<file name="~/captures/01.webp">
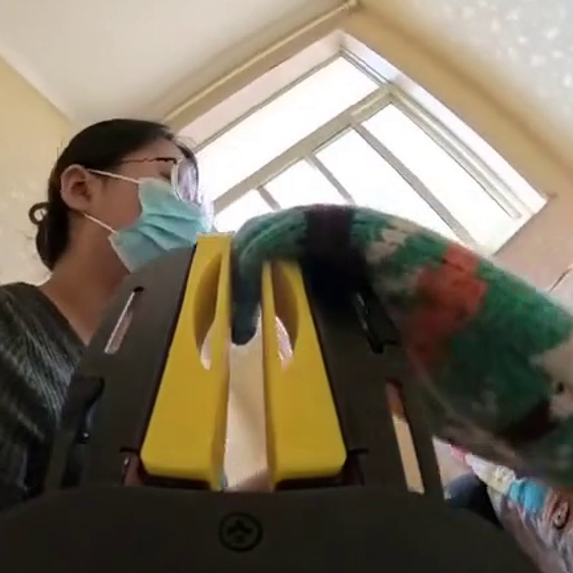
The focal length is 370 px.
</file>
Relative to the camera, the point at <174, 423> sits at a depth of 6.7 centimetres.
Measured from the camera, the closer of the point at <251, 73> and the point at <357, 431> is the point at <357, 431>.
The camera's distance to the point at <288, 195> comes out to 277.7 centimetres.
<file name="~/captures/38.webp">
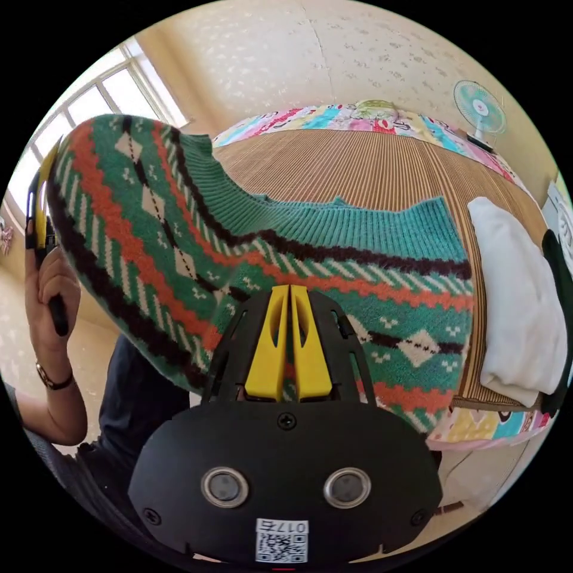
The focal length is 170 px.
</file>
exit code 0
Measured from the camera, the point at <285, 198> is 33.6 centimetres away.
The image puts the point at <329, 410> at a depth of 4.6 centimetres.
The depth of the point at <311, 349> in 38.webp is 7.6 centimetres.
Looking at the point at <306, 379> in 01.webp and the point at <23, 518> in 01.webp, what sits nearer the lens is the point at <23, 518> in 01.webp.
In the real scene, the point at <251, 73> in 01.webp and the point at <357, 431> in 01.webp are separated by 303.8 centimetres, point to point.
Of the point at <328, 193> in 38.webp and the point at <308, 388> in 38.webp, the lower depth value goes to the point at <308, 388> in 38.webp.
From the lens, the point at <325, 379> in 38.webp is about 6.4 centimetres away.
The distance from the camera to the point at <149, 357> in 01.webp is 7.7 centimetres.
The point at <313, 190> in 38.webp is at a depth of 32.6 centimetres.
